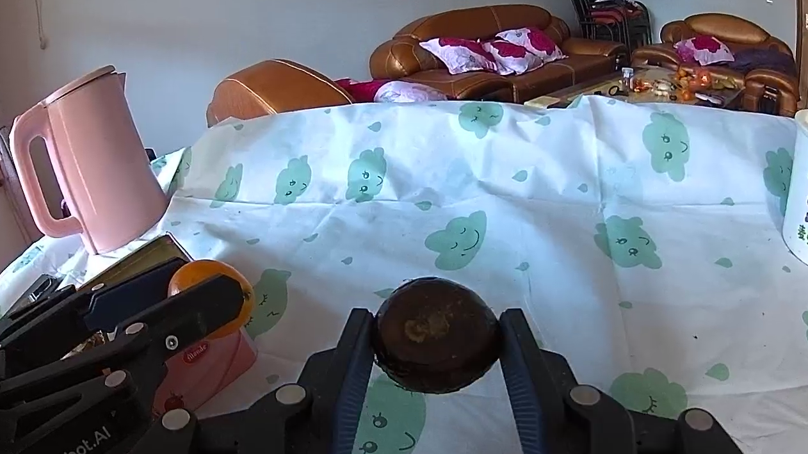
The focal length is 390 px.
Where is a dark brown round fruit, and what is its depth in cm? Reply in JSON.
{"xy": [436, 353], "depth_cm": 10.0}
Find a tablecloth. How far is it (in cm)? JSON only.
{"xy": [556, 225], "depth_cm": 27.5}
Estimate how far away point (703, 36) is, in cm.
259.0
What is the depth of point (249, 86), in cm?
128.7
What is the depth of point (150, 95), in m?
1.818
